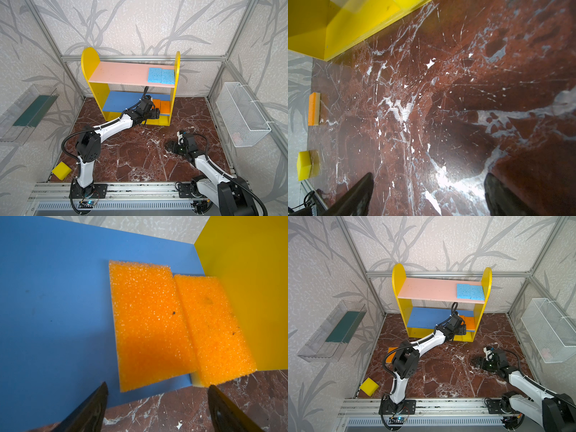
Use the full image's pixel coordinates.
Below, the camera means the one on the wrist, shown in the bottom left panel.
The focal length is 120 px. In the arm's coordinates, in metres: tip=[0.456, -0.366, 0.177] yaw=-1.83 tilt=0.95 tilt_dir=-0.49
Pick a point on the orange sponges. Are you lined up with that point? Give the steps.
Orange sponges: at (149, 324)
Spot straight below the gripper: (149, 392)
Offset right in the image ~ -0.007 m
Offset up in the image ~ 0.053 m
Image right, in the arm's axes = (cos(yaw), sin(yaw)) = (cos(-1.83), sin(-1.83)) = (-0.256, -0.967)
Image up, in the arm's axes = (-sin(yaw), cos(yaw)) = (0.967, -0.256)
Move = offset right * image right + offset up * image up = -0.007 * (-0.256, -0.967) + 0.053 * (0.967, -0.256) = (0.053, -0.007) m
New position = tip + move = (0.456, -0.366) + (0.053, -0.007) = (0.509, -0.373) m
Distance to move = sqrt(0.053**2 + (-0.007)**2) = 0.053 m
Lined up (within 0.02 m)? 0.053 >= 0.02, so no
